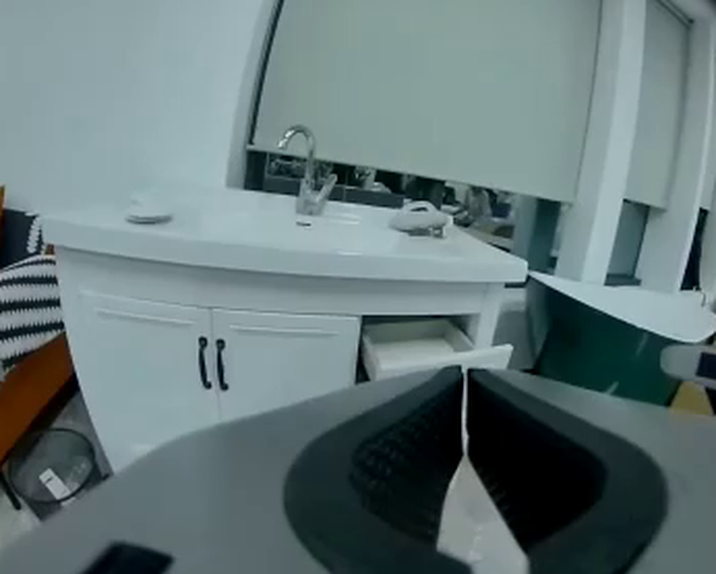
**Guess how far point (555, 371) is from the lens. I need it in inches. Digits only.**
40.8

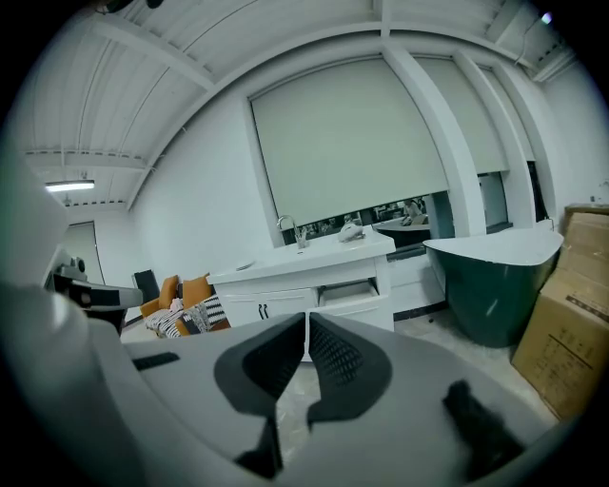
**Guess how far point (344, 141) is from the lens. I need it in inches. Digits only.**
42.5

